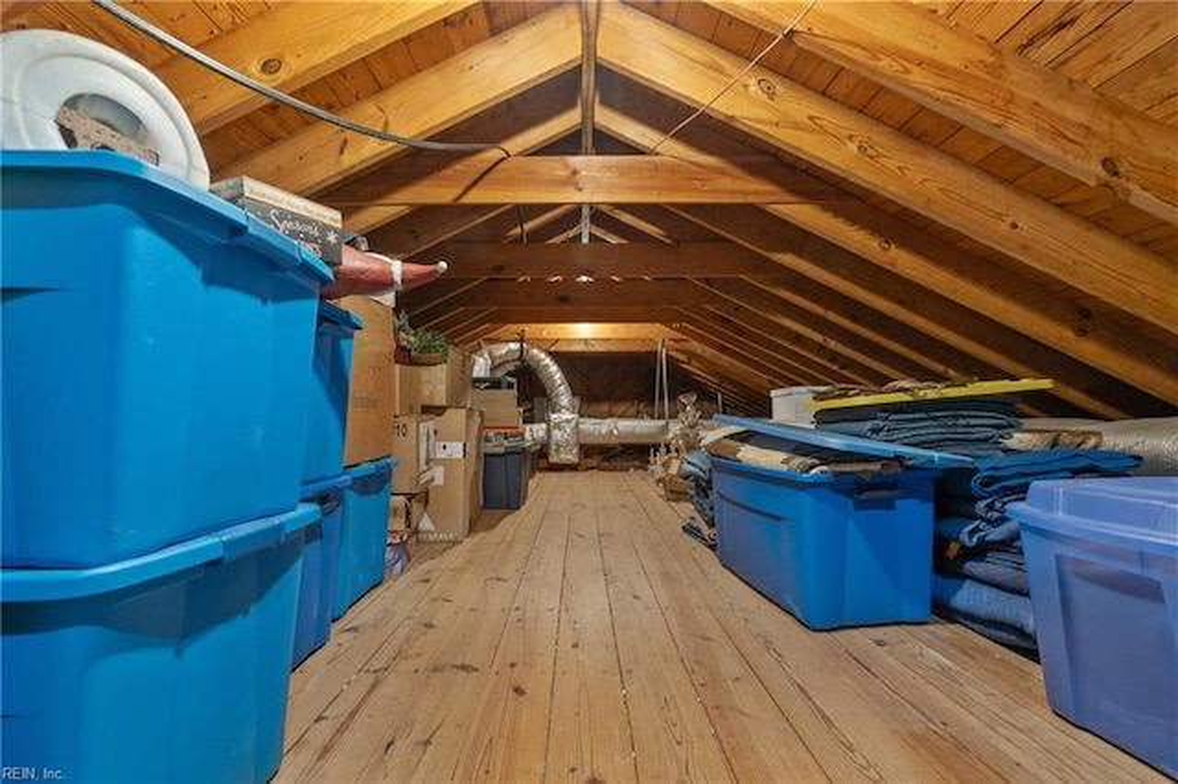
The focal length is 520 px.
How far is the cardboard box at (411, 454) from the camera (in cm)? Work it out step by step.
Endpoints: (415, 415), (414, 493)
Real size: about 36.5 cm
Size in the image = sqrt((415 - 414)^2 + (493 - 415)^2) = 78 px
Distance = focal length * real size / size in the image = 520 * 36.5 / 78 = 243.3 cm
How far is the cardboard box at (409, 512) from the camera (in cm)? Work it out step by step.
Endpoints: (407, 494), (407, 532)
Real size: about 17.2 cm
Size in the image = 532 - 494 = 38 px
Distance = focal length * real size / size in the image = 520 * 17.2 / 38 = 235.4 cm
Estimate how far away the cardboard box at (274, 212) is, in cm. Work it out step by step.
Endpoints: (213, 183), (341, 262)
Real size: about 35.2 cm
Size in the image = sqrt((341 - 213)^2 + (262 - 183)^2) = 150 px
Distance = focal length * real size / size in the image = 520 * 35.2 / 150 = 122.0 cm
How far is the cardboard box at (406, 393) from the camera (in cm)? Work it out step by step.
Endpoints: (407, 364), (407, 415)
Real size: about 25.1 cm
Size in the image = 415 - 364 = 51 px
Distance = focal length * real size / size in the image = 520 * 25.1 / 51 = 255.9 cm
